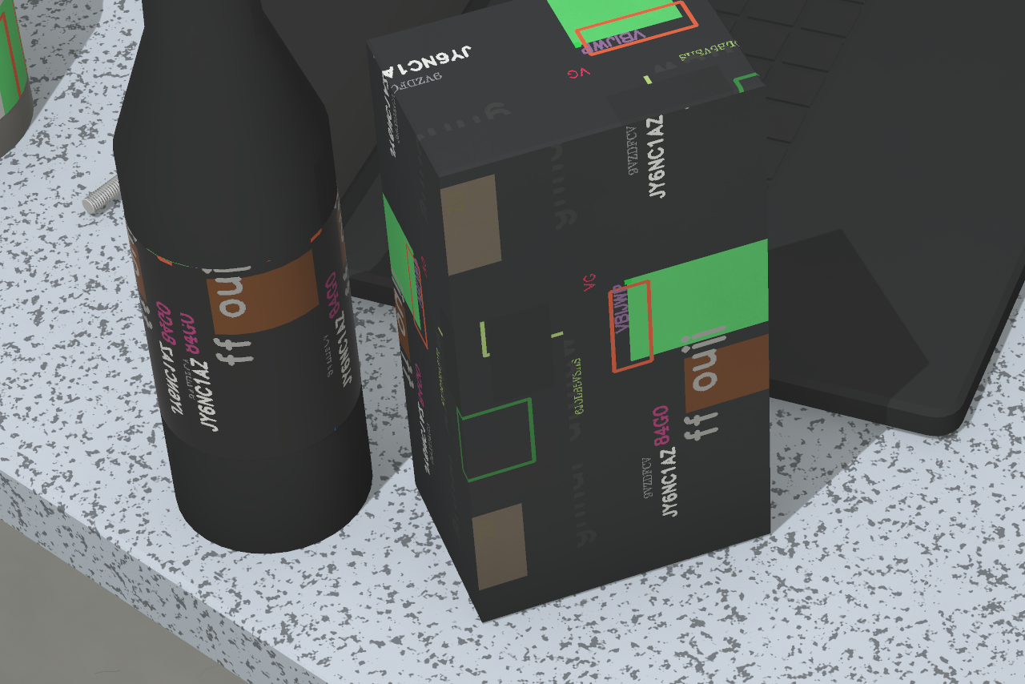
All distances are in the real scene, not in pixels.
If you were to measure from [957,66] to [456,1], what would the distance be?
6.66 inches

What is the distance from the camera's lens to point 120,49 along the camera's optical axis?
4.002 ft

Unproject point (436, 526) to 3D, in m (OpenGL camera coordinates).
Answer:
(-0.023, -0.055, -1.046)

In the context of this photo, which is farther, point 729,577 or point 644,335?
point 729,577

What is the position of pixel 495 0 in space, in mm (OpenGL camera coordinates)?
(-6, 117, -1208)

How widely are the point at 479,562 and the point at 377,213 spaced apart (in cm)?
17.1

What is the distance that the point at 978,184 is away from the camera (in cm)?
112.5

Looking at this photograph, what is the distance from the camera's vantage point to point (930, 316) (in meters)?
1.083

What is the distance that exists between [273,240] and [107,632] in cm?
109.0

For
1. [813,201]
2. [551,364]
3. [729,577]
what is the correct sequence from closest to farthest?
1. [551,364]
2. [729,577]
3. [813,201]

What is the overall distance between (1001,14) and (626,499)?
0.895ft

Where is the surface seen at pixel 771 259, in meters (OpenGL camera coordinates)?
(0.081, 0.026, -1.105)

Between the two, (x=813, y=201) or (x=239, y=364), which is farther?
(x=813, y=201)

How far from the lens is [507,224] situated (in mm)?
918

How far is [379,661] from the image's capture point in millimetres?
1011

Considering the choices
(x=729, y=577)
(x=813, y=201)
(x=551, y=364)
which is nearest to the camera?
(x=551, y=364)

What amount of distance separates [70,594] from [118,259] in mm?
928

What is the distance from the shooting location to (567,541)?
1.008 m

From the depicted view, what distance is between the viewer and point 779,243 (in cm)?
111.1

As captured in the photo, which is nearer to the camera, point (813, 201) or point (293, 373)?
point (293, 373)

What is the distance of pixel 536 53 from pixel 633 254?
0.196ft

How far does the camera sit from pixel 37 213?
1.160 metres

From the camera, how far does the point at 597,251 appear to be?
936 mm
